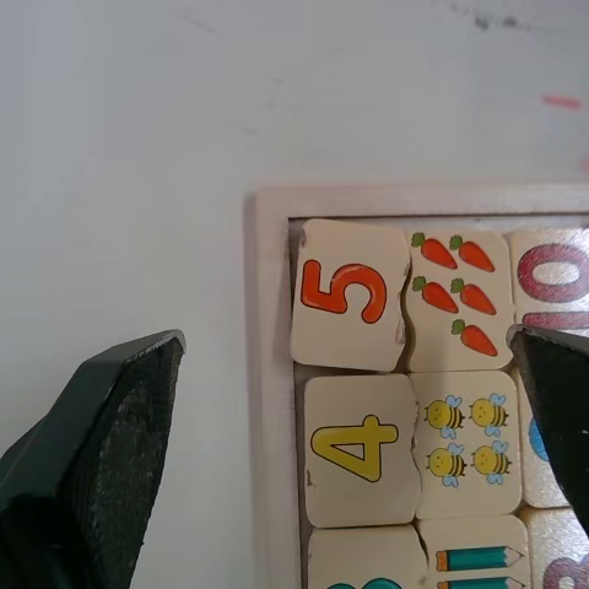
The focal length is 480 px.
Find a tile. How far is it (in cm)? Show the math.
Location: (354, 264)
Edge pixels: (344, 367), (358, 223)
Span in the image = √((358 − 344)² + (367 − 223)²) = 145 px
Real span ≈ 3.7 cm
Depth = focal length × real span ÷ span in the image = 480 × 3.7 ÷ 145 = 12.2 cm
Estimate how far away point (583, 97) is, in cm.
13.5
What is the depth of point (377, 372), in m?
0.12
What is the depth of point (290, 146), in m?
0.13
